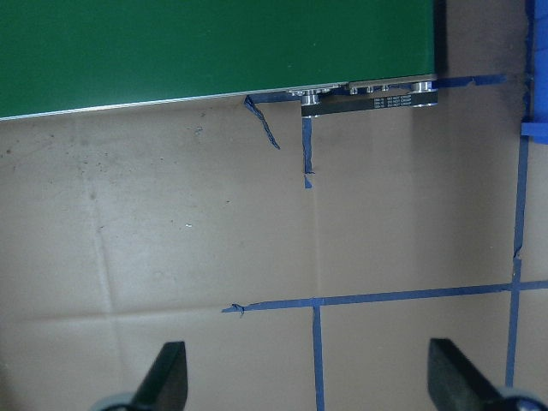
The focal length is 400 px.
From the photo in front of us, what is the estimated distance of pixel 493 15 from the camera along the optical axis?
1.349 feet

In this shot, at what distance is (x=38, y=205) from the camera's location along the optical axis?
0.452 metres

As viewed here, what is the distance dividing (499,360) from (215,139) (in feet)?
1.444

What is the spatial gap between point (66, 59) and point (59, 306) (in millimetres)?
291

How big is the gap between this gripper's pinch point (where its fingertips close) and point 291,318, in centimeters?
33.1

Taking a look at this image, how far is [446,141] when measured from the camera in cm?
43.9

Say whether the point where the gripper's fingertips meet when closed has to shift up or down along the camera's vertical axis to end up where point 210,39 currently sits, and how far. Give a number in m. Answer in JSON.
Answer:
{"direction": "up", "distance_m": 0.203}

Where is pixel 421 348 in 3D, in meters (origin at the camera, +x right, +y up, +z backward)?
(0.180, -0.176, -0.490)

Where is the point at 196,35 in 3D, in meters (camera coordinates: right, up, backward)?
(-0.069, 0.149, -0.348)

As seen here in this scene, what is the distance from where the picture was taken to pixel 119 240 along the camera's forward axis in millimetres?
461

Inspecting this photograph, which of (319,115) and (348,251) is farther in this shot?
(348,251)

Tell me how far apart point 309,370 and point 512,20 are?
45.6cm

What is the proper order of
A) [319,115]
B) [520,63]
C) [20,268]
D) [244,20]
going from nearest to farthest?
[244,20] < [319,115] < [520,63] < [20,268]

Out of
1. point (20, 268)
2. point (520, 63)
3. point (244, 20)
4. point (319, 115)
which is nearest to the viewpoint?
point (244, 20)

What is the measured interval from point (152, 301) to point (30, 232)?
0.529ft

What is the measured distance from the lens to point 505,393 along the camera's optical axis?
1.650 ft

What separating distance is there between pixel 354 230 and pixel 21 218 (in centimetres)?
38.2

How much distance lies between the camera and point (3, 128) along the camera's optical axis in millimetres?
434

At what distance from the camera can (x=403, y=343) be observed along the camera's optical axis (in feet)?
1.603

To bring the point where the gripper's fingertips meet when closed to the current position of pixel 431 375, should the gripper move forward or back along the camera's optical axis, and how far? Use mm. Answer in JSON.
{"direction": "back", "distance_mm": 18}

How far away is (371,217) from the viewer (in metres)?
0.456

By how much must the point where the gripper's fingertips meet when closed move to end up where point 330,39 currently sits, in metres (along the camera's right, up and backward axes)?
(0.037, 0.203, -0.189)

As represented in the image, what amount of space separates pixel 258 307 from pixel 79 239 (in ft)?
0.733

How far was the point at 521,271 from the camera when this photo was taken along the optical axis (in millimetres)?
470

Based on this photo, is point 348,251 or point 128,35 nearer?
point 128,35

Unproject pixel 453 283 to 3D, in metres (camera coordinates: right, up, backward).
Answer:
(0.211, -0.093, -0.473)

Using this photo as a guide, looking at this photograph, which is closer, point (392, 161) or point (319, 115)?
point (319, 115)
